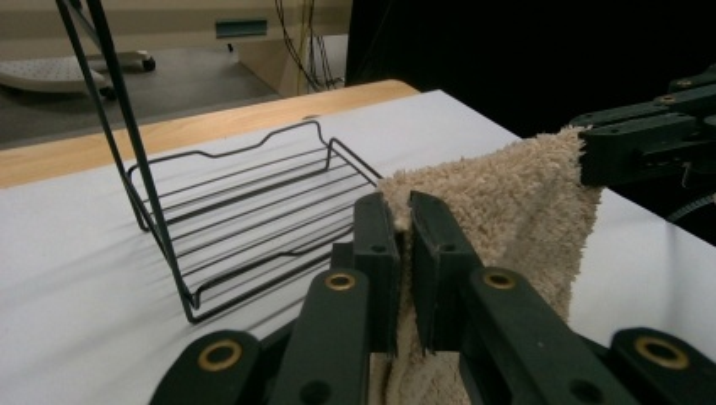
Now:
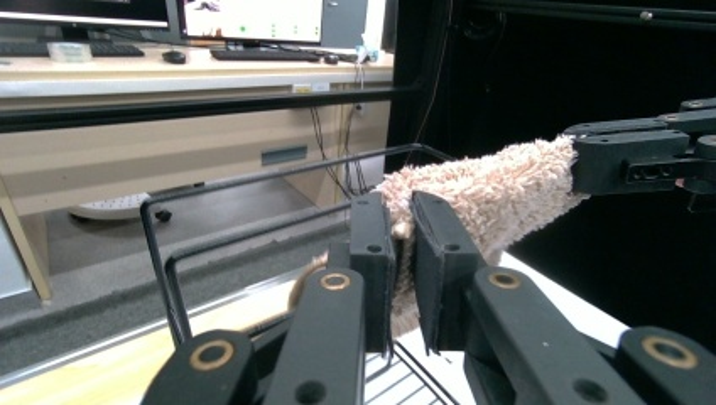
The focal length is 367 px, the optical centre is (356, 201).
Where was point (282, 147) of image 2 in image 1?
[239, 19]
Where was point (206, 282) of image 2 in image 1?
hidden
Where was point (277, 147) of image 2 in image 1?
[234, 18]
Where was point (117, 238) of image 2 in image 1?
[58, 114]
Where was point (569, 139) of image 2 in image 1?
moved
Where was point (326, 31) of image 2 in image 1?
out of view
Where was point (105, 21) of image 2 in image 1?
out of view
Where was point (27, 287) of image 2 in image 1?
out of view
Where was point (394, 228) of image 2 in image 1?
moved
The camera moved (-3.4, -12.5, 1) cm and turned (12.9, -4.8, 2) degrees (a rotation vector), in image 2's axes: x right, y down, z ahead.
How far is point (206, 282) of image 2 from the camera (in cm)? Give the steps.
Match in image 1: hidden, so can't triangulate
Depth ~ 136.4 cm
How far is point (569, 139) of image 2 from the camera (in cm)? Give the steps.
Match in image 1: it moved, so can't triangulate
Depth ~ 15.0 cm
